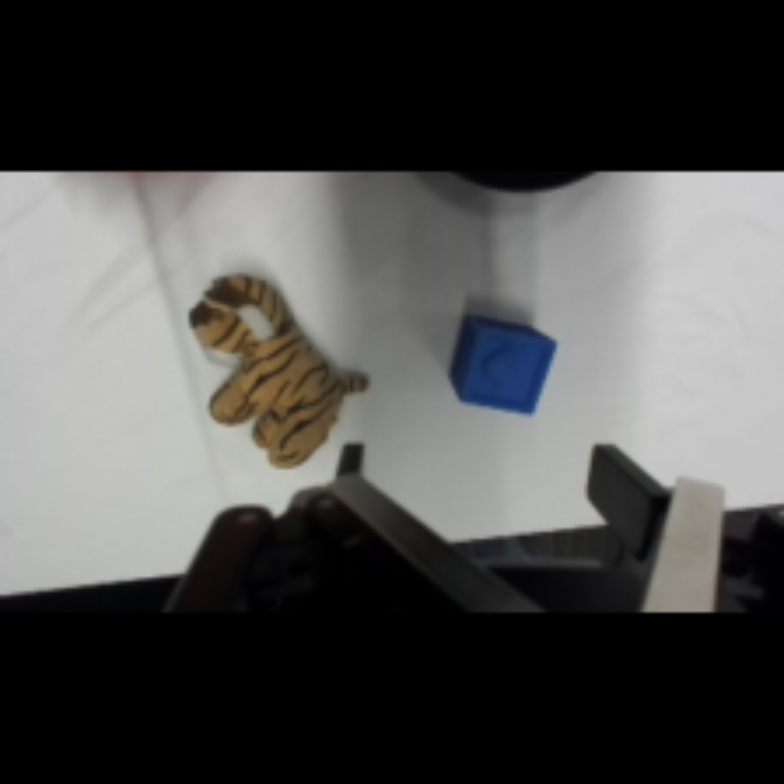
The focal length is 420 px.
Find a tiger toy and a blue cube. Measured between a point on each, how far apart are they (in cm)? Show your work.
Tiger toy: at (271, 376), depth ≈ 28.5 cm
Blue cube: at (502, 362), depth ≈ 28.6 cm
Gap across the image ≈ 15.6 cm
Depth gap = 28.6 − 28.5 = 0.1 cm
Straight-line distance = √(gap across the image² + depth gap²) = √(15.6² + 0.1²) = 15.6 cm
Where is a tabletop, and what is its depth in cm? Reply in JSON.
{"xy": [106, 439], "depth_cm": 35.0}
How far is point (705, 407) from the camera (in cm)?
35.8
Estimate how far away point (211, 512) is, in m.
0.37
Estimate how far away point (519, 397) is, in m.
0.30
